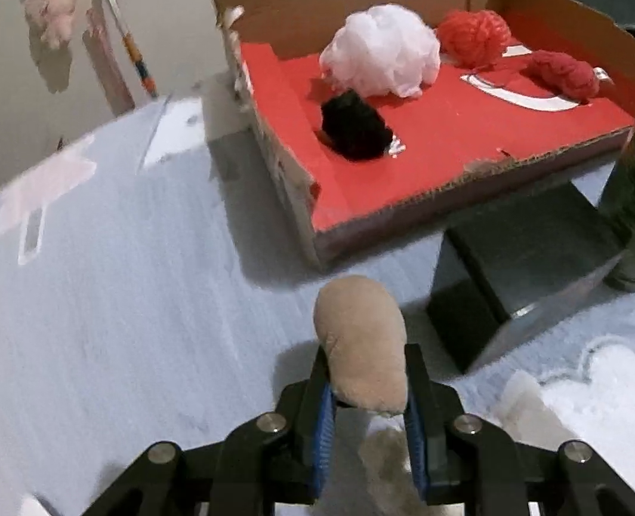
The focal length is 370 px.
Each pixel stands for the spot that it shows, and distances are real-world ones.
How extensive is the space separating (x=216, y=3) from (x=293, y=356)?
309 mm

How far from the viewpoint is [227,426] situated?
0.15m

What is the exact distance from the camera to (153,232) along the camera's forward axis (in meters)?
0.23

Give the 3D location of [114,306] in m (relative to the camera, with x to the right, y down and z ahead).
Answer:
(-0.127, 0.029, 0.201)

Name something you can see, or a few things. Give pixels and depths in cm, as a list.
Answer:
- beige knitted toy [398,503]: 11.4 cm
- tan plush toy [361,336]: 10.3 cm
- black box [523,254]: 11.0 cm
- white pouf [381,47]: 23.3 cm
- black ball [355,126]: 21.6 cm
- red-lined cardboard box [463,146]: 22.8 cm

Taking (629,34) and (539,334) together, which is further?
(629,34)

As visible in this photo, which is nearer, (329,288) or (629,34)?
(329,288)

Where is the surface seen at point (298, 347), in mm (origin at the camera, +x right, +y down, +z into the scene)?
(-9, 42, 171)

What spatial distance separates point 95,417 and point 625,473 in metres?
0.27

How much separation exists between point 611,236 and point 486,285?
0.06m

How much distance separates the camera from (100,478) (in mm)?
143

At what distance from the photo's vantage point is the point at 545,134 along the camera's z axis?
0.747 ft

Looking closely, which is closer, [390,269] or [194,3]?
[390,269]

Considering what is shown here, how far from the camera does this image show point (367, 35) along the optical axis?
0.759 ft

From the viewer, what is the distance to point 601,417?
0.403 feet

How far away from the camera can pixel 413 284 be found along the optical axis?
0.590 feet

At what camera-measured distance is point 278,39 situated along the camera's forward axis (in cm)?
32.1

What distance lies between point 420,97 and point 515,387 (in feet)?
0.75
